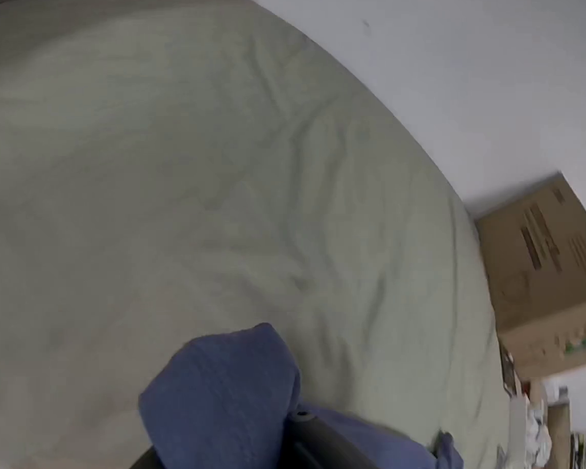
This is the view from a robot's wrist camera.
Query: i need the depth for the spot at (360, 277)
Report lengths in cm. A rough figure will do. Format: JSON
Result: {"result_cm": 37}
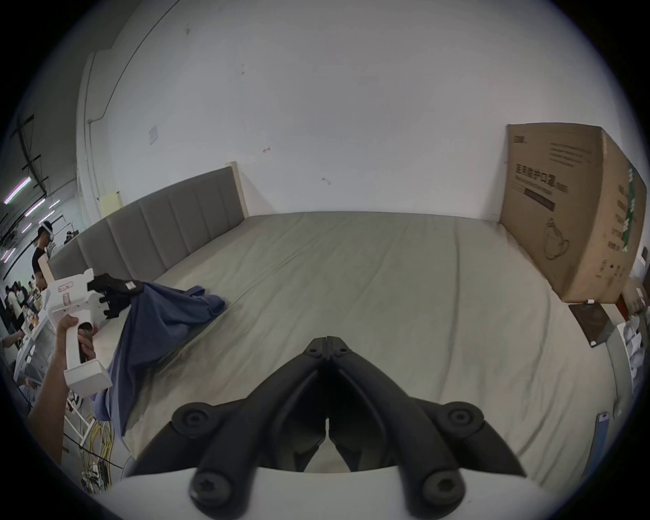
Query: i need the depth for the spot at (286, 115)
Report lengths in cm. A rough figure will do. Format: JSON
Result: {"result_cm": 82}
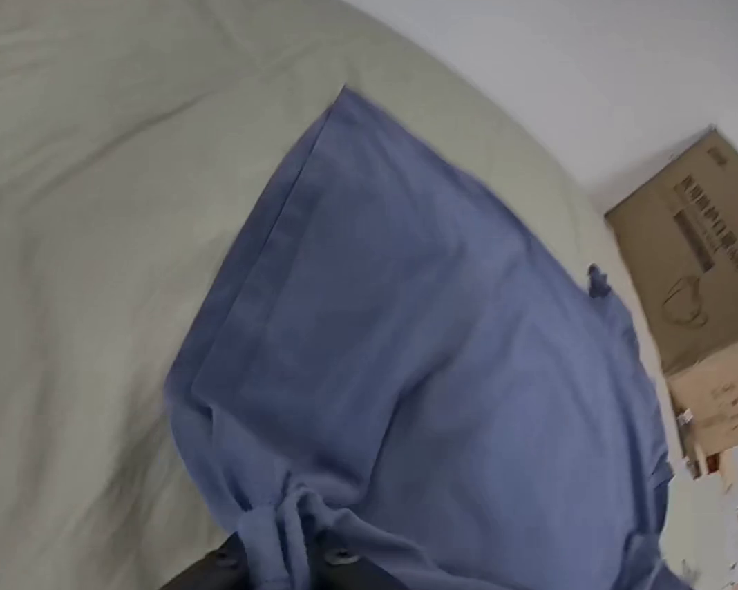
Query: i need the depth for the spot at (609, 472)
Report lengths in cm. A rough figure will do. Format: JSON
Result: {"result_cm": 34}
